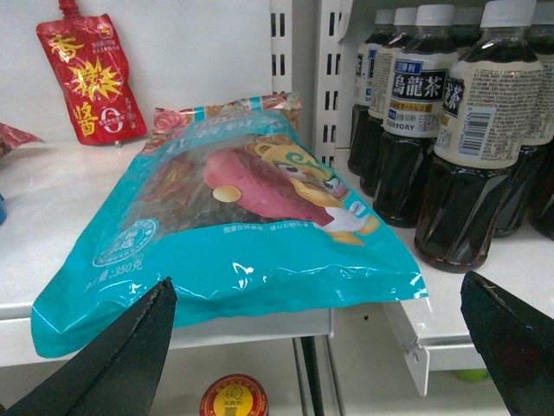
Measured against the claw, the teal snack bag lies left.
In the gripper's forward direction, the gap from the tips to the teal snack bag measures 10cm.
